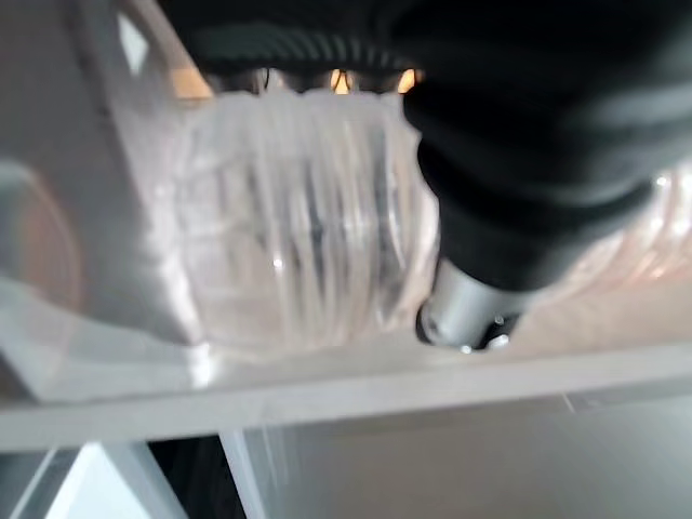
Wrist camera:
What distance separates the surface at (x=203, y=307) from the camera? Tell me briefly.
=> Relative to the camera, the surface at (x=203, y=307) sits at a depth of 10.5 centimeters.
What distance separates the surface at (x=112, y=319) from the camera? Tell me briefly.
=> Relative to the camera, the surface at (x=112, y=319) sits at a depth of 10.4 centimeters.
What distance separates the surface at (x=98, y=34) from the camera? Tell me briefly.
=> Relative to the camera, the surface at (x=98, y=34) sits at a depth of 7.9 centimeters.
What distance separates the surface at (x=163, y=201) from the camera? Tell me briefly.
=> Relative to the camera, the surface at (x=163, y=201) sits at a depth of 9.6 centimeters.
